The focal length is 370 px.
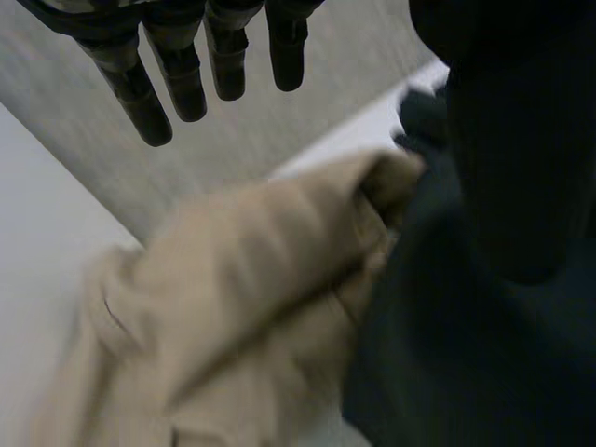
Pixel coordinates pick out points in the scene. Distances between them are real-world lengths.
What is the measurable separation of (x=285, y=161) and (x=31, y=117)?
1.309ft

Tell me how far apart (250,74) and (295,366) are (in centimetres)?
51.6

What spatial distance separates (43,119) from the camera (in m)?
0.55

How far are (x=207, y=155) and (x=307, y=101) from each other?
7.71 inches

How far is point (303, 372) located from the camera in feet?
0.66

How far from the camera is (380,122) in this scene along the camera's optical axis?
1.823ft

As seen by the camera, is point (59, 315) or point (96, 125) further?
point (96, 125)

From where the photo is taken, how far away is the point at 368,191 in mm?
262

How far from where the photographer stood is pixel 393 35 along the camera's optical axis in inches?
24.52

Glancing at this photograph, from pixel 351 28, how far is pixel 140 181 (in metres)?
0.44

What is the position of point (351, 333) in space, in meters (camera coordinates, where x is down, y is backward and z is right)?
(0.061, -0.206, 0.030)

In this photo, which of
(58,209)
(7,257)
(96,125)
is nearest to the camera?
(7,257)

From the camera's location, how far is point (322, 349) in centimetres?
20.4

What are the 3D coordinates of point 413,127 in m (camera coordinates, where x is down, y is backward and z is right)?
(-0.080, -0.291, 0.091)

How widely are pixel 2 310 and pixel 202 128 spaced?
1.271 feet

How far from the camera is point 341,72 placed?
0.62 m

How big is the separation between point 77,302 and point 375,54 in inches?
22.94

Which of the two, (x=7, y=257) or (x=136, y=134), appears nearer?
(x=7, y=257)

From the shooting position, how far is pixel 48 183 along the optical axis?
19.78 inches

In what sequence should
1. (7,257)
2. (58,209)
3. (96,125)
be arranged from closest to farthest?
(7,257) < (58,209) < (96,125)

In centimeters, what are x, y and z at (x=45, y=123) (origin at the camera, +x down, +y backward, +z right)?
(-15.8, -55.3, -38.7)

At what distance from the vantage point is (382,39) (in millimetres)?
620
